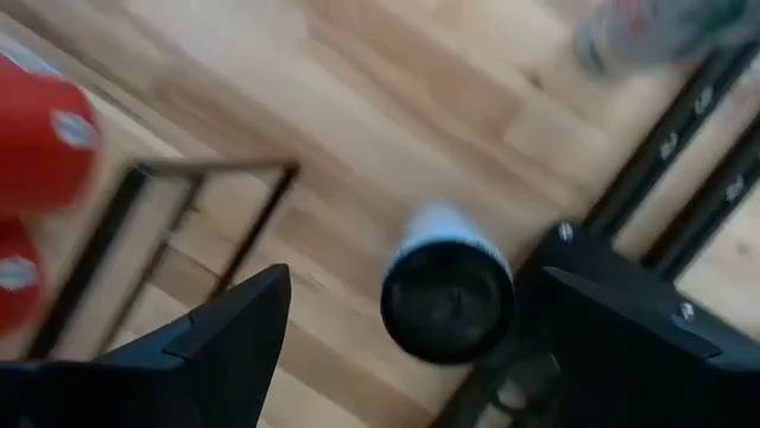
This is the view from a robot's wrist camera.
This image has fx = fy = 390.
tool-frame planar gripper move to the dark-topped can at (448, 296):
Right 0.015 meters; down 0.034 meters.
end effector to the dark-topped can at (448, 296) axial:
0.044 meters.
